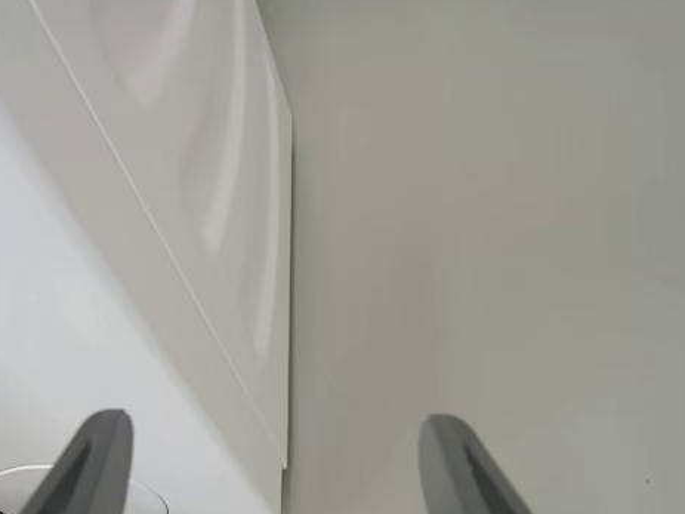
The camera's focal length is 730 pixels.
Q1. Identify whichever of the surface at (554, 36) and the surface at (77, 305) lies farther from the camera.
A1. The surface at (554, 36) is further away.

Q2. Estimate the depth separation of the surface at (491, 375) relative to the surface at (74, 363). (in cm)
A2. Approximately 18.1 cm.

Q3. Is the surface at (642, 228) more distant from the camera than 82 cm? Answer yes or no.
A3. no

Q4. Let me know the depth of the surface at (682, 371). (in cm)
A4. Close to 44.0 cm.

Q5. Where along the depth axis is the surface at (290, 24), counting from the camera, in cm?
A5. About 84.5 cm.

